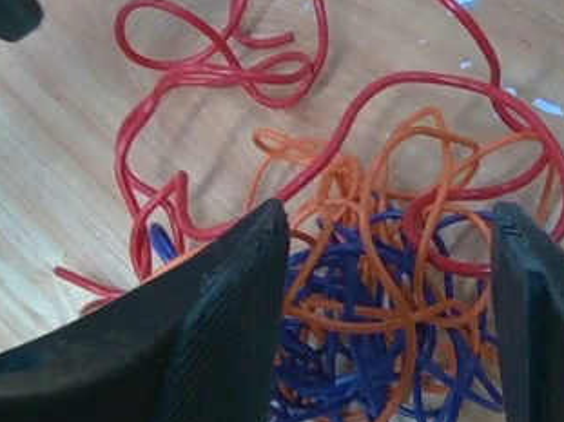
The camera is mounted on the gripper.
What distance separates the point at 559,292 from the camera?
Approx. 3.7 in
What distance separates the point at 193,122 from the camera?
Approx. 9.6 in
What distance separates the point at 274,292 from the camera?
Approx. 5.7 in
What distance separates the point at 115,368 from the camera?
Approx. 3.1 in
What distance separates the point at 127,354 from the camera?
Approx. 3.3 in
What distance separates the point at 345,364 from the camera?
Approx. 7.9 in
